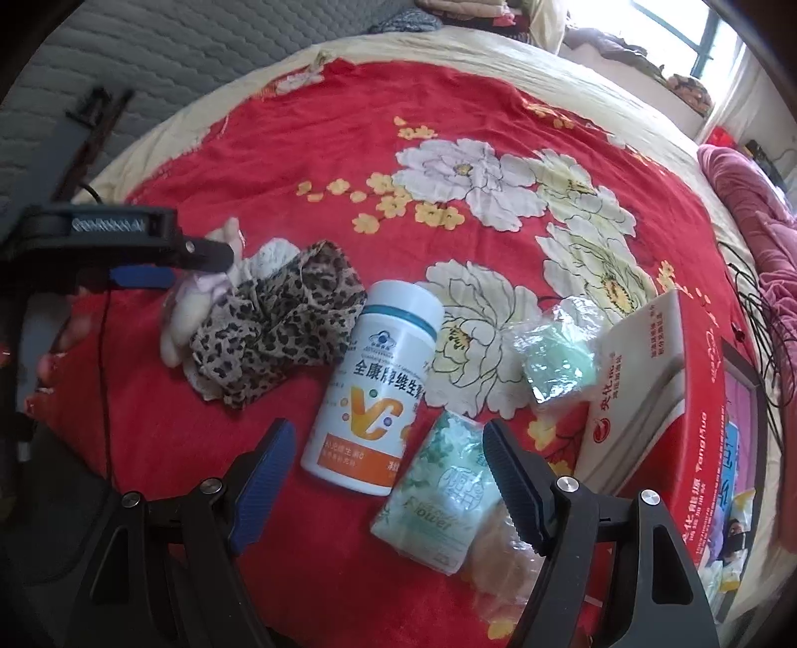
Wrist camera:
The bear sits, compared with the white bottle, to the left in the photo.
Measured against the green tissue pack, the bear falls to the left in the image.
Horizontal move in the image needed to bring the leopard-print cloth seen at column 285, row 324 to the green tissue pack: right.
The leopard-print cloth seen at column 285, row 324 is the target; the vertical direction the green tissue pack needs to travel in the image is up.
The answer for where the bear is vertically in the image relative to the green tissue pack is up.
